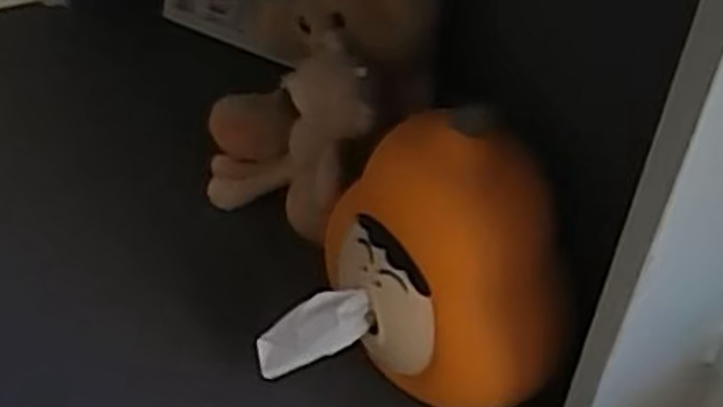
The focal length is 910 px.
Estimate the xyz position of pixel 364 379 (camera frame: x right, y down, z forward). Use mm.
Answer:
(1, 117, 637)

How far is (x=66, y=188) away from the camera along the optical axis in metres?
0.95

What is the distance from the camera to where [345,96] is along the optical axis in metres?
0.62

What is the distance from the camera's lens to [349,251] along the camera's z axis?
591mm

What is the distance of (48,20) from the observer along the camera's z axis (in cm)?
89.3

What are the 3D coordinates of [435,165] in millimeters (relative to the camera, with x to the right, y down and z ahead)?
(42, -23, 532)

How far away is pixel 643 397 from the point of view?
542mm

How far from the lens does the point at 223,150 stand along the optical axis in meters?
0.74

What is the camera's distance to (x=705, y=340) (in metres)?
0.51

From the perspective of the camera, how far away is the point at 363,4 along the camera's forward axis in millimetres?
631

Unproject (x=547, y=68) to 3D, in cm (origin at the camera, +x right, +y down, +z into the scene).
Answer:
(12.6, -9.4, 62.3)

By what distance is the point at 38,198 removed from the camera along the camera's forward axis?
0.94 metres
